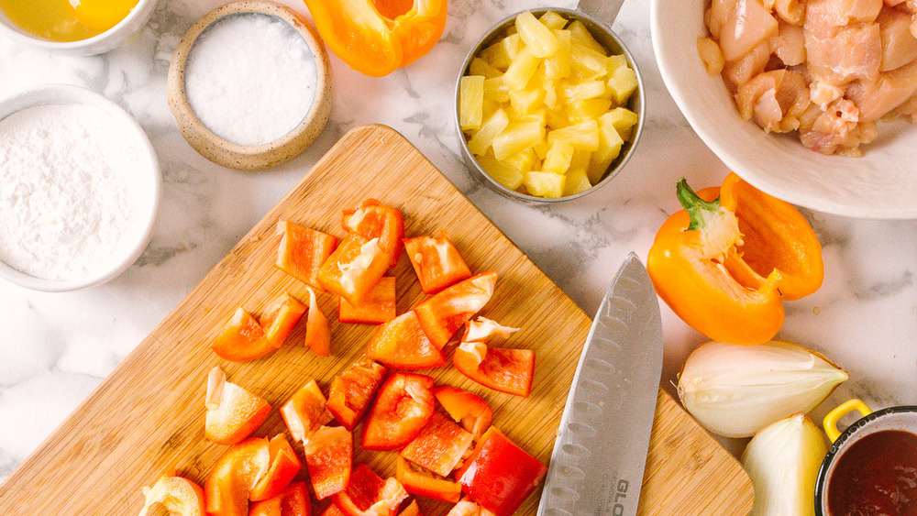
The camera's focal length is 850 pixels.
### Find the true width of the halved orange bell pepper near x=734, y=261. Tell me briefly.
76 millimeters or so.

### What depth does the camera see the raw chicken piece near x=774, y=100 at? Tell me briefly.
Approximately 356 millimeters.

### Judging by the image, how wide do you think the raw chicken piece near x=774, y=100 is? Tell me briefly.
30 millimeters

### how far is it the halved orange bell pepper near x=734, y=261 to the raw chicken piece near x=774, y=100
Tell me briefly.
The distance is about 83 millimeters.

